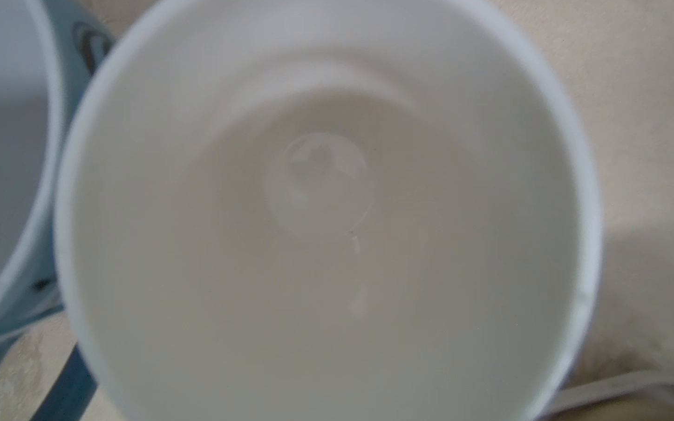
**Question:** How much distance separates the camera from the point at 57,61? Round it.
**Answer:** 4 centimetres

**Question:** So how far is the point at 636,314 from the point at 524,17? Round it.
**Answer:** 14 centimetres

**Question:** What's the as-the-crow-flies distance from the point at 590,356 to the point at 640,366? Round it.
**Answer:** 2 centimetres

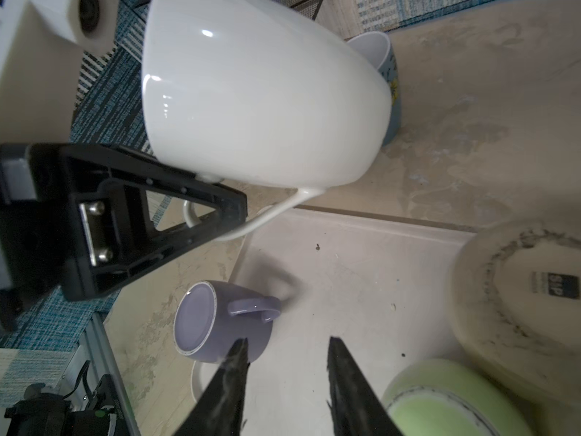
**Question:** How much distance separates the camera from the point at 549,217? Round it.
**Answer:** 20 centimetres

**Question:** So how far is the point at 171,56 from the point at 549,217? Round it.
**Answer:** 29 centimetres

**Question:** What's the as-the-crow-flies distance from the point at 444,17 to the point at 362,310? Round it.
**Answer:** 43 centimetres

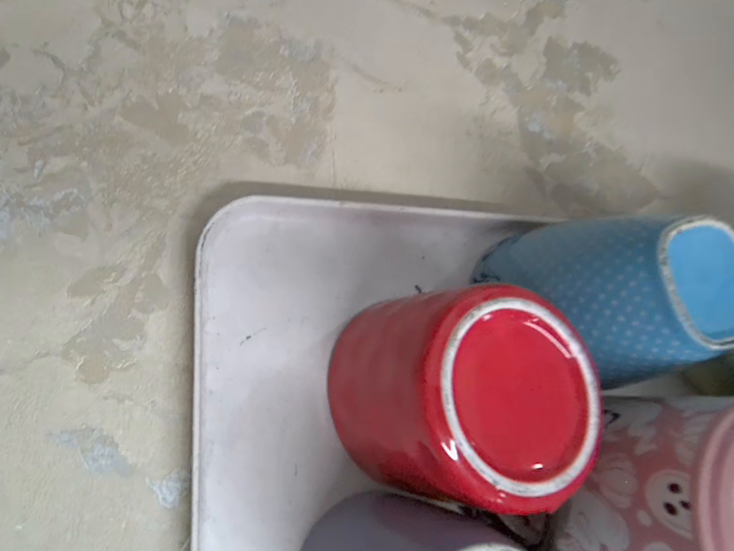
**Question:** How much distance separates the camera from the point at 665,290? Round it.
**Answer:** 27 centimetres

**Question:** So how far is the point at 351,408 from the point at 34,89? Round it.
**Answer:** 22 centimetres

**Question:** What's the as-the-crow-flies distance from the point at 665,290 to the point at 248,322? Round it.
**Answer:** 18 centimetres

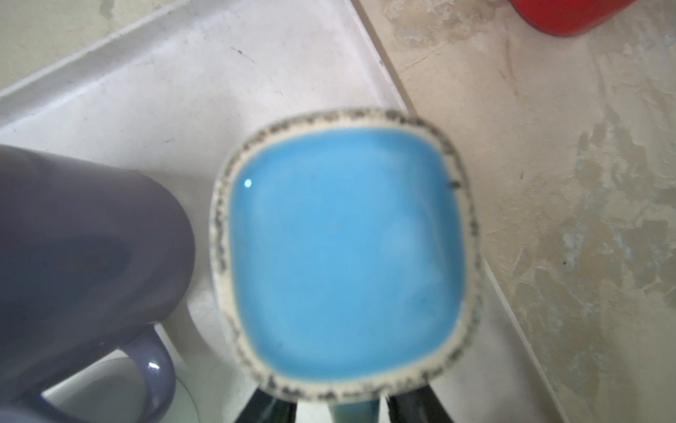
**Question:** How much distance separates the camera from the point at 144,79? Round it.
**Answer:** 15 centimetres

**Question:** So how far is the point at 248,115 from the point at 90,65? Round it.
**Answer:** 9 centimetres

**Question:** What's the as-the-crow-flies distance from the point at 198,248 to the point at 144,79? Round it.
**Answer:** 10 centimetres

